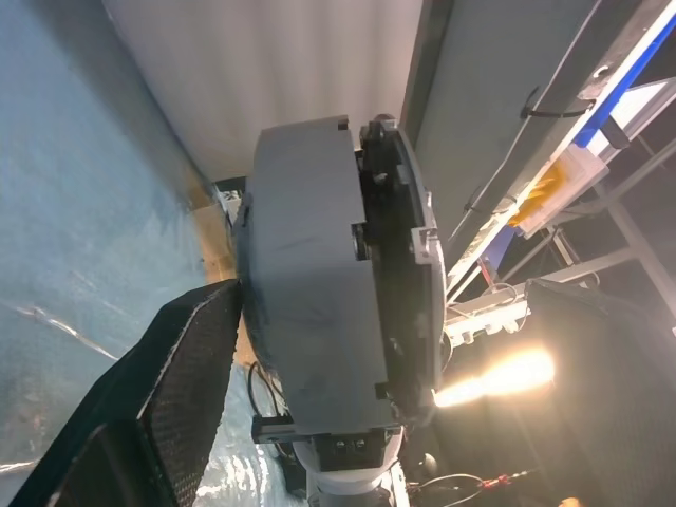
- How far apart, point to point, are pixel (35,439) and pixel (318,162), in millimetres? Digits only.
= 186
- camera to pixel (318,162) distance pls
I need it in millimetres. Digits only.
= 107
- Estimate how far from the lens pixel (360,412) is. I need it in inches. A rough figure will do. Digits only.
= 4
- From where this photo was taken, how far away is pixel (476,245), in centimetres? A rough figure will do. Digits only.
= 62
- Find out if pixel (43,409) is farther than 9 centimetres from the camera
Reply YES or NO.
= YES.
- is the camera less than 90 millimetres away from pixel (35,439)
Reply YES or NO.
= NO.
